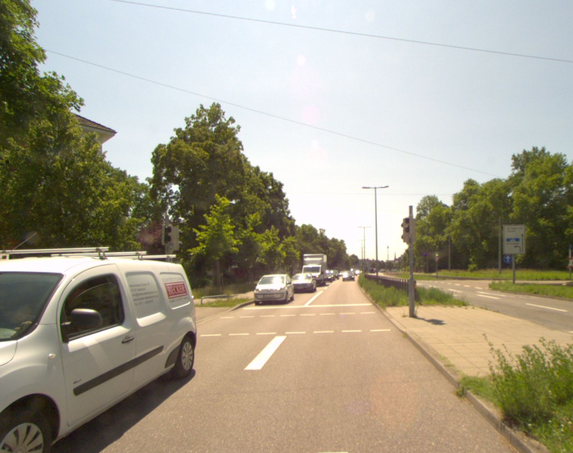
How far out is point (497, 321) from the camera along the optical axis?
9.94 metres

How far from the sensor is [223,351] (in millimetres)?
8039

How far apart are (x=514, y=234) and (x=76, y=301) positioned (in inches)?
1104

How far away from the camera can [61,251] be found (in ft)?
69.3

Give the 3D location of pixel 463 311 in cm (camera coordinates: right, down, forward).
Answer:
(621, 293, 1234)

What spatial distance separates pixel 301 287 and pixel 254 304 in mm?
7549

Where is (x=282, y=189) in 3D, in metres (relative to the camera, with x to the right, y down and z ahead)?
(-0.03, -5.54, 61.38)

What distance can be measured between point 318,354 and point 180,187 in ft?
95.4

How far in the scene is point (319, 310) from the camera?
607 inches

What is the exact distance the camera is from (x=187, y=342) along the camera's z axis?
585 centimetres

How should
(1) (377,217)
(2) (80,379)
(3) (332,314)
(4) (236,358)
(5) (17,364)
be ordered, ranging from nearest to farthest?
(5) (17,364) → (2) (80,379) → (4) (236,358) → (3) (332,314) → (1) (377,217)

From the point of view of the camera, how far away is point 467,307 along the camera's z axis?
1323 centimetres

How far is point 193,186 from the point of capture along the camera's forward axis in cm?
3074

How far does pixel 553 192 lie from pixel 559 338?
7705 centimetres

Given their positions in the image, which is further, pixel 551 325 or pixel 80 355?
pixel 551 325

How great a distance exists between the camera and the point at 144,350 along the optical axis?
15.0 feet

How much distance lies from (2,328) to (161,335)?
156 cm

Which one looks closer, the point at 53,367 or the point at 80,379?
the point at 53,367

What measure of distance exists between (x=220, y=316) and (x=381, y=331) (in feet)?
25.1

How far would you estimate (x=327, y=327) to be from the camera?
10.7 meters

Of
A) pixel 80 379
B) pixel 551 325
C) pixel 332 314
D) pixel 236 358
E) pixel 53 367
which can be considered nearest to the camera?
pixel 53 367

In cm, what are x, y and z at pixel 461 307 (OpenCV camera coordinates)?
(652, 297, 1312)

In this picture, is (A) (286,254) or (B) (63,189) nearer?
(B) (63,189)
